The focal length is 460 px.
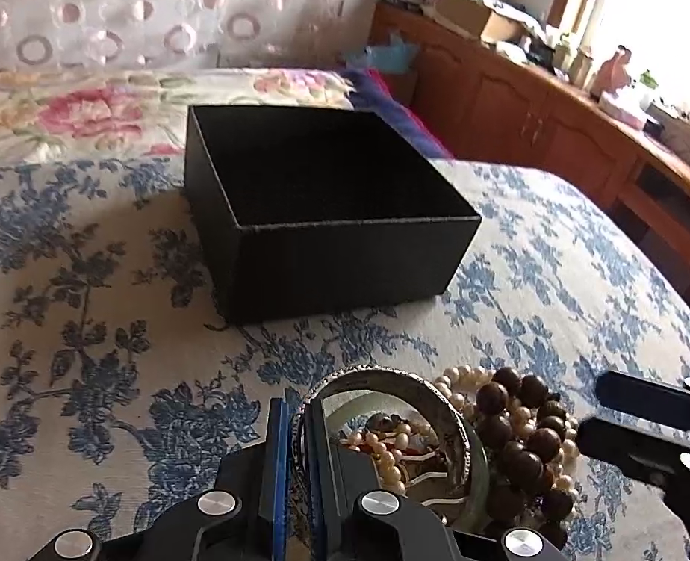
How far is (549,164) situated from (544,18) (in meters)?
0.854

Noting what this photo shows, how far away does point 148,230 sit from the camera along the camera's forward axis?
0.244 m

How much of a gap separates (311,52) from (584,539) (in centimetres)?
225.0

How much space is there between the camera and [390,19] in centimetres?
195.9

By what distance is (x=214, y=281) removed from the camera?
22.0 cm

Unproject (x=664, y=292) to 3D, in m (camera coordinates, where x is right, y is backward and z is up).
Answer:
(0.311, -0.366, -0.008)

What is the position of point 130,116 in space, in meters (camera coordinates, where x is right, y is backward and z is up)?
(-0.496, -0.950, 0.393)

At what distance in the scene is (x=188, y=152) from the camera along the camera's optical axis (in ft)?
0.820

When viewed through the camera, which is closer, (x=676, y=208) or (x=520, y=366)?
(x=520, y=366)

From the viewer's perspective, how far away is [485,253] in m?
0.314

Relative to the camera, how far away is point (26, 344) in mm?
168

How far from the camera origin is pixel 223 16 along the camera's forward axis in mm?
1762

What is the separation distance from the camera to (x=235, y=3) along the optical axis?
5.709ft

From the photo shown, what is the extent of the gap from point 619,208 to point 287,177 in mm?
1314

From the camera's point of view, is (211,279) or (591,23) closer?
(211,279)

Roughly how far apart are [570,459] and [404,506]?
0.164 meters

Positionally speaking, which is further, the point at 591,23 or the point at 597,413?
the point at 591,23
